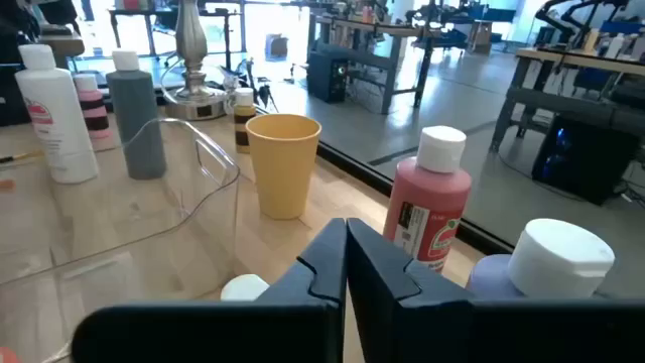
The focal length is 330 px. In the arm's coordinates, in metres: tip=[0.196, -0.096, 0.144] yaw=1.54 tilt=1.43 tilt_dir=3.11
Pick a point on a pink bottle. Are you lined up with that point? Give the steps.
Pink bottle: pixel (430, 190)
Going straight down, the gripper lands: below the picture
Gap right in the picture ≈ 0.058 m
Gap up in the picture ≈ 0.088 m
Picture right, in the arm's axes = (cos(yaw), sin(yaw)) = (cos(1.54), sin(1.54)) = (0.031, 1.000)
Picture up, in the arm's axes = (-sin(yaw), cos(yaw)) = (-1.000, 0.031)
Move = gap right * picture right + gap up * picture up = 0.058 * (0.031, 1.000) + 0.088 * (-1.000, 0.031) = (-0.086, 0.061) m
Target = tip + move = (0.196, -0.096) + (-0.086, 0.061) = (0.110, -0.035) m
Length of the move = sqrt((-0.086)^2 + 0.061^2) = 0.105 m
Lined up (within 0.02 m)? 0.105 >= 0.02, so no
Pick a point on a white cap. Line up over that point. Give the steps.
White cap: pixel (441, 144)
Going straight down, the gripper lands: below the picture
Gap right in the picture ≈ 0.062 m
Gap up in the picture ≈ 0.096 m
Picture right, in the arm's axes = (cos(yaw), sin(yaw)) = (cos(1.54), sin(1.54)) = (0.031, 1.000)
Picture up, in the arm's axes = (-sin(yaw), cos(yaw)) = (-1.000, 0.031)
Move = gap right * picture right + gap up * picture up = 0.062 * (0.031, 1.000) + 0.096 * (-1.000, 0.031) = (-0.094, 0.065) m
Target = tip + move = (0.196, -0.096) + (-0.094, 0.065) = (0.102, -0.031) m
Length of the move = sqrt((-0.094)^2 + 0.065^2) = 0.114 m
Lined up to begin with (within 0.02 m)? 0.114 >= 0.02, so no
